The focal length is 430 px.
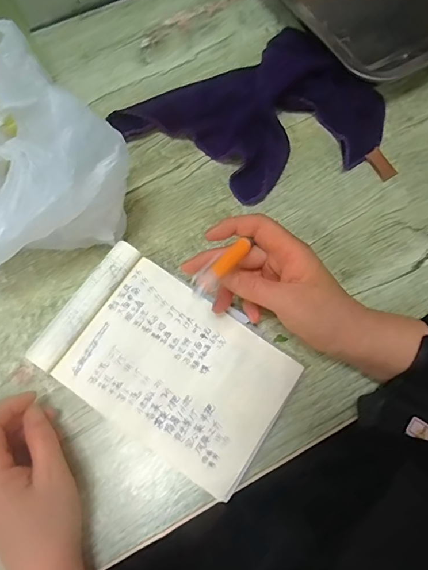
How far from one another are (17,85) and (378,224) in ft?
1.12

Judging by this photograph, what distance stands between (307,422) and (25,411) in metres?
0.23

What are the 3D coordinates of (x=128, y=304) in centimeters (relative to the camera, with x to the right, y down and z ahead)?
(-7.5, 1.7, 37.3)

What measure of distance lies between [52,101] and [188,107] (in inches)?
6.99

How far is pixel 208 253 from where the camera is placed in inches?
13.96

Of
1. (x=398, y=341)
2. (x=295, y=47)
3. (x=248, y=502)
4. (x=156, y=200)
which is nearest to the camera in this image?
(x=398, y=341)

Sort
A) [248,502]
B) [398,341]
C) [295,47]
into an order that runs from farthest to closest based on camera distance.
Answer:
[295,47] → [248,502] → [398,341]

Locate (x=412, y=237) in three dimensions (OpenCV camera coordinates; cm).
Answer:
(19.6, -4.7, 42.7)

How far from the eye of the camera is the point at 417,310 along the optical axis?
15.73 inches

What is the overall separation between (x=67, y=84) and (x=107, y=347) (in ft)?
1.04

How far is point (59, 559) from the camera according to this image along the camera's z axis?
27.8 cm

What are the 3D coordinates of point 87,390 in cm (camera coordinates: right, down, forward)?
(-10.5, 8.7, 34.8)

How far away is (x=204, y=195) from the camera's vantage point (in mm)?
437

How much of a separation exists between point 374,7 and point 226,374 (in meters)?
0.51

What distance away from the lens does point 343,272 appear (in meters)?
0.41

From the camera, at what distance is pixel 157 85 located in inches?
19.28

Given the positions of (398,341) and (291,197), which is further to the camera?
(291,197)

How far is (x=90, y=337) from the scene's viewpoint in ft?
1.18

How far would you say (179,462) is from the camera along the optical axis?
0.34 metres

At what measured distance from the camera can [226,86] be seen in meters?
0.45

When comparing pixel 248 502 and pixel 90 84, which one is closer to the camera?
pixel 248 502

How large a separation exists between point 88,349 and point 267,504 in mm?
212

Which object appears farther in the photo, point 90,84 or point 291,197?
point 90,84
